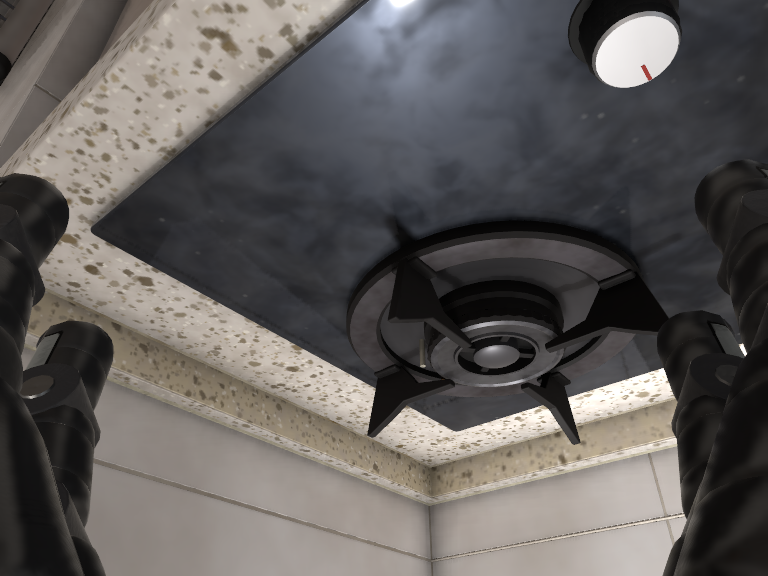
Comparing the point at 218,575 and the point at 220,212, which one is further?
the point at 218,575

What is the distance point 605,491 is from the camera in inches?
24.13

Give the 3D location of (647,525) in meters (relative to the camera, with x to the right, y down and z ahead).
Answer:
(0.252, 0.227, 0.573)

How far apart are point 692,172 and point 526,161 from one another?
98mm

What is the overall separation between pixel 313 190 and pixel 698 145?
0.217 meters

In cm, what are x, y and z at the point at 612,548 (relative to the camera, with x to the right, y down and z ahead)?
(22.3, 25.4, 58.4)

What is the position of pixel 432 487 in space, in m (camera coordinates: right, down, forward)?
(0.059, 0.244, 0.733)

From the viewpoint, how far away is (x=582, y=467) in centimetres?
63.8

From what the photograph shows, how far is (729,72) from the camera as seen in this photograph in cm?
29.3

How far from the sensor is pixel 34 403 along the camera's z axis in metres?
0.117

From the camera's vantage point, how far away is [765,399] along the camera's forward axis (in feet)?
0.204

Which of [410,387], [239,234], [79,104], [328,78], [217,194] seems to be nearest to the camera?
[328,78]

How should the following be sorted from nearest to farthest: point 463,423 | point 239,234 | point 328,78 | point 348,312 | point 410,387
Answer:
point 328,78, point 239,234, point 348,312, point 410,387, point 463,423

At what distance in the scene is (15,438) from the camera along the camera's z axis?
0.061 m

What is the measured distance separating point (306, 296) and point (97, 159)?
166mm

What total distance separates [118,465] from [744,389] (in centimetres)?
47.5

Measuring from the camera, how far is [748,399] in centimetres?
6.5

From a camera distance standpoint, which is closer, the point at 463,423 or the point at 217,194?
the point at 217,194

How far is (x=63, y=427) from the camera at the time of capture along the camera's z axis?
0.113 meters

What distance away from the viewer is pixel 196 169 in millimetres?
342

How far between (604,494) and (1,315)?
2.074 feet

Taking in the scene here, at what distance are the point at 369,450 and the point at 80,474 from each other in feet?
1.909
